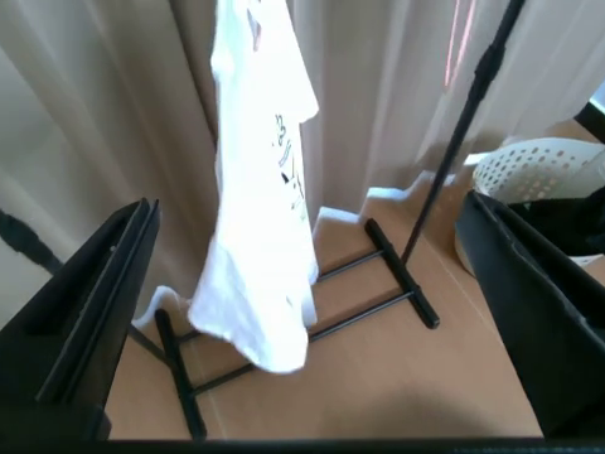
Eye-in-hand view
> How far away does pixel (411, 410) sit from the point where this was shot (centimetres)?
113.9
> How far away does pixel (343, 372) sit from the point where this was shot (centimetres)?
119.9
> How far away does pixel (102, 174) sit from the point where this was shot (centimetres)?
78.3
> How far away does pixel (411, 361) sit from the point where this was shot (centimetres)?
121.0
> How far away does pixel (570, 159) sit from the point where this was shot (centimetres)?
122.2
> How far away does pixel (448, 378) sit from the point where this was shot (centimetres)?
117.8
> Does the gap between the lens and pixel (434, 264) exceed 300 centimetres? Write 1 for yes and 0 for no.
0
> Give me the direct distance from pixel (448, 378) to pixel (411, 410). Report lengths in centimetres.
14.0
